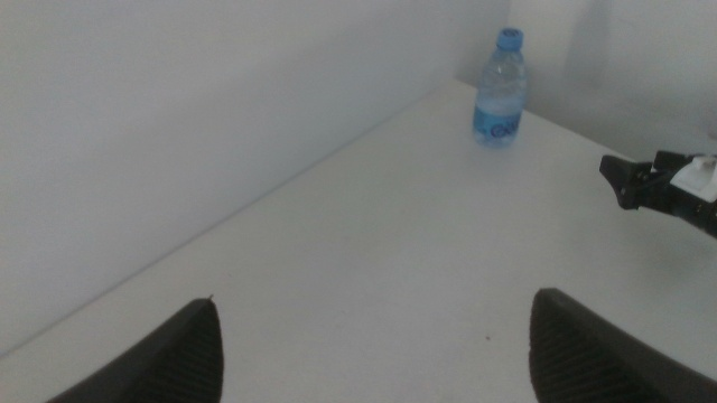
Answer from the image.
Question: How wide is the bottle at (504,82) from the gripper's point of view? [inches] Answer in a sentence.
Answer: From the image, the width of the bottle at (504,82) is estimated at 2.5 in.

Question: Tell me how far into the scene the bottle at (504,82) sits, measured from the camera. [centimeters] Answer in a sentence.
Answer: Along the camera's viewing axis, the bottle at (504,82) is 66.4 cm out.

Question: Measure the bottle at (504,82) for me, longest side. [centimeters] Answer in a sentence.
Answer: In real life, the bottle at (504,82) is about 16.7 cm long.

